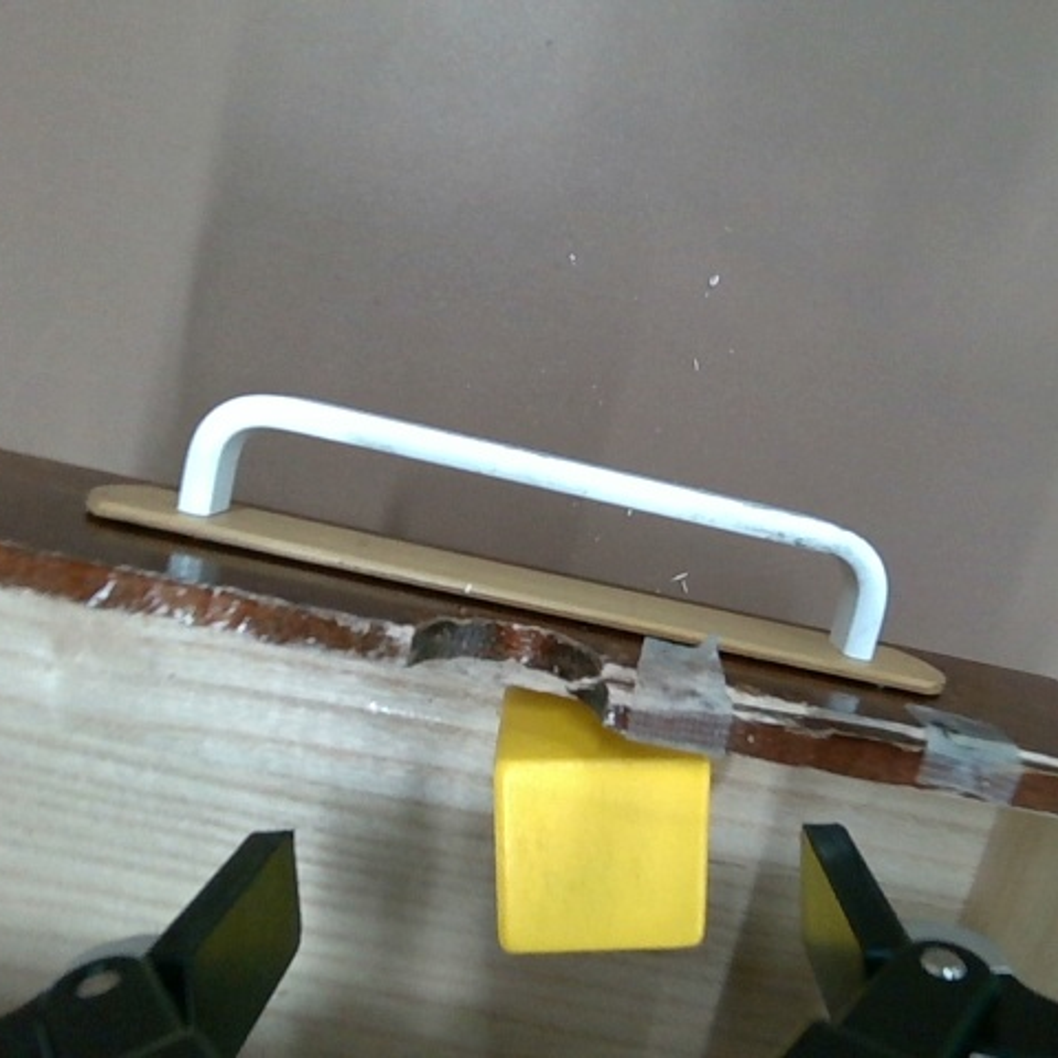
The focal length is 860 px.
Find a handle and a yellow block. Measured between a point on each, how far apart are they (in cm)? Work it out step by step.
Handle: pixel (212, 457), depth: about 18.9 cm
Yellow block: pixel (598, 814), depth: about 18.9 cm
Offset in the image plane: about 11.7 cm
Depth offset = 18.9 - 18.9 = 0.0 cm
Straight-line distance = sqrt(offset in the image plane^2 + depth offset^2) = sqrt(11.7^2 + 0.0^2) = 11.7 cm
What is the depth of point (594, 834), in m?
0.190
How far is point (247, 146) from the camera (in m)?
0.311
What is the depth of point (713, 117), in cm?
31.6
